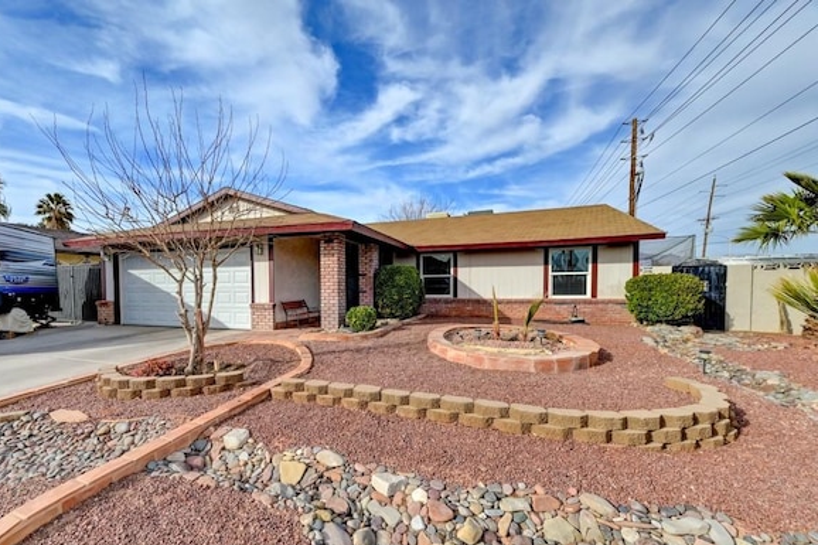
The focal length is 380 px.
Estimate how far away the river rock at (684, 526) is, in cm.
243.4
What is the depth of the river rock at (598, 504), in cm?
261.3
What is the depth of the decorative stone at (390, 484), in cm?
281.6
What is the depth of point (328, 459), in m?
3.125
